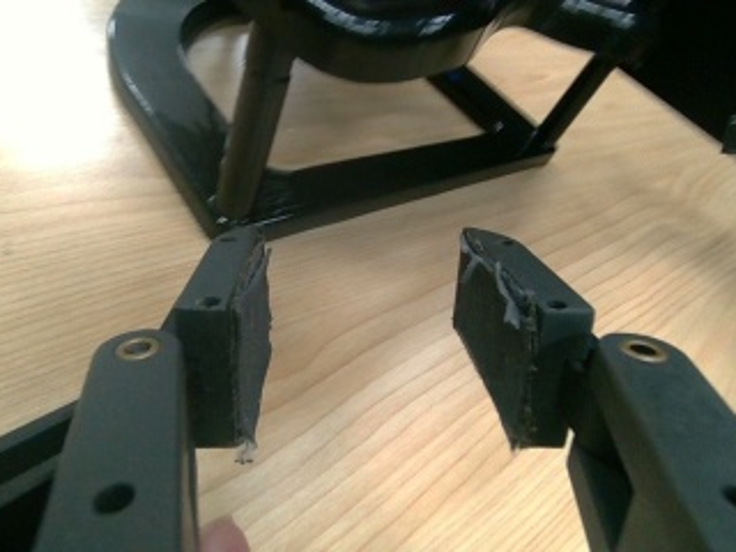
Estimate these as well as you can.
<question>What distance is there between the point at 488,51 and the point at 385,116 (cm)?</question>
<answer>Just about 20.3 centimeters.</answer>
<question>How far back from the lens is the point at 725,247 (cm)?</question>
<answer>Roughly 38.9 centimeters.</answer>
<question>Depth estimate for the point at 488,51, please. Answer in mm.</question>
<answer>About 469 millimeters.</answer>
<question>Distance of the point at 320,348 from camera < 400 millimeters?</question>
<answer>Yes</answer>
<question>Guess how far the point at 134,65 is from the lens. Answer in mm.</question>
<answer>241 millimeters.</answer>
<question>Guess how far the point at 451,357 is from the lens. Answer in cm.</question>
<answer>Roughly 21.7 centimeters from the viewpoint.</answer>
